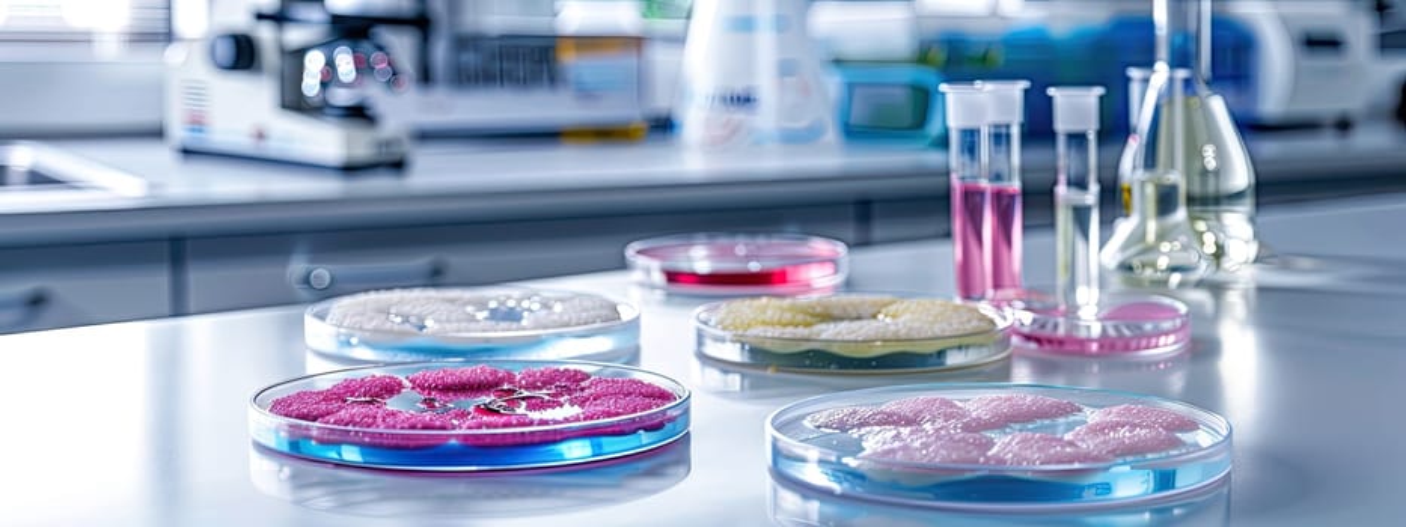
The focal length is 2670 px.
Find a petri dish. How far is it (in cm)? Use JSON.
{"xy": [998, 447], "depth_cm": 55.8}
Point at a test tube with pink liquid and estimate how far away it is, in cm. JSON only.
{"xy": [1004, 184], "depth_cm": 76.8}
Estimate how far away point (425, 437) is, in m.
0.57
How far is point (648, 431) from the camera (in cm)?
58.7
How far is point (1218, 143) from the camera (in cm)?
86.1
